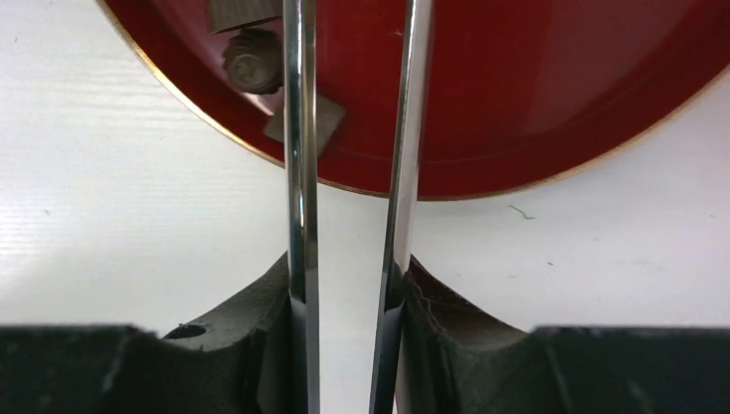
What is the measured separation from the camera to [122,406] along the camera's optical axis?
31 millimetres

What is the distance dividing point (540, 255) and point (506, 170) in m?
0.07

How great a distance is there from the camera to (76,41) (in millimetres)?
185

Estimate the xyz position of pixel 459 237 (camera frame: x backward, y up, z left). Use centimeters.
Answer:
(-24.2, -1.7, -5.3)

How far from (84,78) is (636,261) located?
12.21 inches

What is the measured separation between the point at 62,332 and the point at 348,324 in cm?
24.0

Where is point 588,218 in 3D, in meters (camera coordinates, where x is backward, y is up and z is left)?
(-0.241, -0.006, -0.124)

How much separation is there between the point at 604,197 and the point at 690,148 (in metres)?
0.05

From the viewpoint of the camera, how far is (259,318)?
8.1 cm

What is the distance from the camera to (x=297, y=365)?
0.10 meters

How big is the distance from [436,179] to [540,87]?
0.07m

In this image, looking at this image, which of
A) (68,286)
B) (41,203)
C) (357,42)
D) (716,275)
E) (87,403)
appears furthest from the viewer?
(716,275)

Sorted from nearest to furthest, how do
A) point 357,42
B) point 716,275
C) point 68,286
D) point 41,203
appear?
point 357,42 < point 41,203 < point 68,286 < point 716,275

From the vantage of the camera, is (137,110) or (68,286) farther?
(68,286)

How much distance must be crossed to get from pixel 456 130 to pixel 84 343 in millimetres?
196

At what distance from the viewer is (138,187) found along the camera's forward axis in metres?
0.22

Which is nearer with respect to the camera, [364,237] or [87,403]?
[87,403]

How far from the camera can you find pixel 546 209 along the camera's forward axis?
0.24m

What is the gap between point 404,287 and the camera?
0.10 metres

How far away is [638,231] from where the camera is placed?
0.25 m

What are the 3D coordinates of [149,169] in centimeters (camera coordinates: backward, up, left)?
(-21.4, 1.9, 10.9)

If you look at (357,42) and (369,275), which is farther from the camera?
(369,275)

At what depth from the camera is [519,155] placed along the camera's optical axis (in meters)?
0.21
